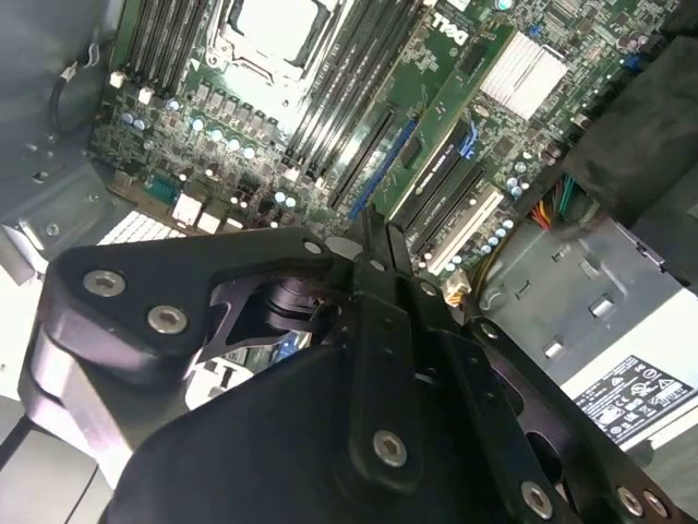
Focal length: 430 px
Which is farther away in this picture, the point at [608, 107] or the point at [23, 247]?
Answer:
the point at [608, 107]
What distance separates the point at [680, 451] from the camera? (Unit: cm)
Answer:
roughly 58.3 centimetres
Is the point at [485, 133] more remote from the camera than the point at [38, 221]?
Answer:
yes
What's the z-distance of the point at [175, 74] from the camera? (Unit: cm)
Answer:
roughly 30.1 centimetres
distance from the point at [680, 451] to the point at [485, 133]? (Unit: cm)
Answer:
roughly 56.6 centimetres
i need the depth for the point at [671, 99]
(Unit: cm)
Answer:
roughly 23.6 centimetres
